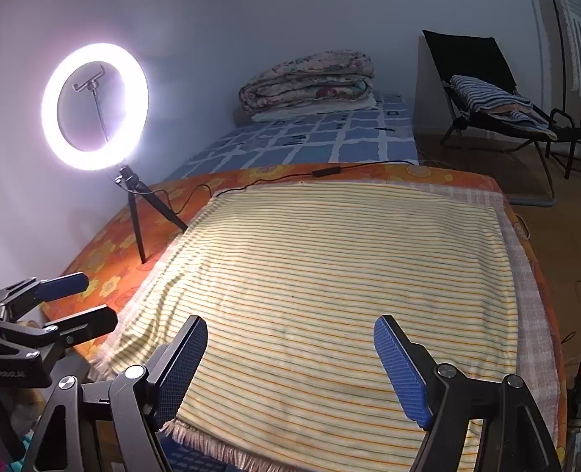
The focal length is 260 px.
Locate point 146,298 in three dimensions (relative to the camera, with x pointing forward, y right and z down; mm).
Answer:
(382, -242, 103)

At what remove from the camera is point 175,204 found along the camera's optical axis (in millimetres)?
694

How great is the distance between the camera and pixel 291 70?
1113 mm

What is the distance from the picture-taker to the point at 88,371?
310mm

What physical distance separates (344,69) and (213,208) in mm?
968

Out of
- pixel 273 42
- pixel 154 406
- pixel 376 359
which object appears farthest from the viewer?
pixel 273 42

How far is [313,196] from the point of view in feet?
1.64

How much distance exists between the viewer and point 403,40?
1191 millimetres

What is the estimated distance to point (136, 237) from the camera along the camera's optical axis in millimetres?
482

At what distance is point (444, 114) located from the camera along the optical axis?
1.41 meters

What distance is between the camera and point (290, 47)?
138.1 centimetres

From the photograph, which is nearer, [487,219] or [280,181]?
[487,219]

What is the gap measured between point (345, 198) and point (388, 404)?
0.36 m

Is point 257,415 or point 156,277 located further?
point 156,277

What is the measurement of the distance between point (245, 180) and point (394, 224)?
42.5cm

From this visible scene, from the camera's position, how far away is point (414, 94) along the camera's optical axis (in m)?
1.40

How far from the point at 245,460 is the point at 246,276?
0.832ft

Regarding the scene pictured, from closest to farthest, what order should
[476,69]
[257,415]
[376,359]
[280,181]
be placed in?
[257,415] → [376,359] → [280,181] → [476,69]

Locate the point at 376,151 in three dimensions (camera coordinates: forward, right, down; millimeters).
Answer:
(707, 250, -248)

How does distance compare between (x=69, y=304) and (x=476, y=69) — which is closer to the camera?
(x=69, y=304)

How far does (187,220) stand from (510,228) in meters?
0.68

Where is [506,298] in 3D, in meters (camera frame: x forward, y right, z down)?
(0.244, 0.279, 0.076)

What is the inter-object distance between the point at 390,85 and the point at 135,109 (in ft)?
5.24
